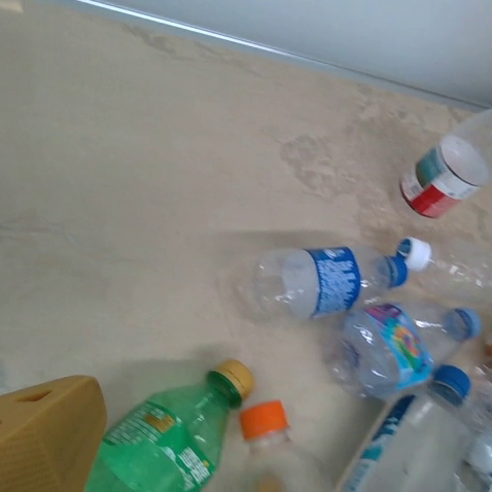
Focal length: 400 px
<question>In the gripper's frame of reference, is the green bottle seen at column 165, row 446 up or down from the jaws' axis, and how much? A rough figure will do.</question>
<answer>down by 0.12 meters</answer>
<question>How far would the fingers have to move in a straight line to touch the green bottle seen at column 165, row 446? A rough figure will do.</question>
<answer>~0.15 meters</answer>
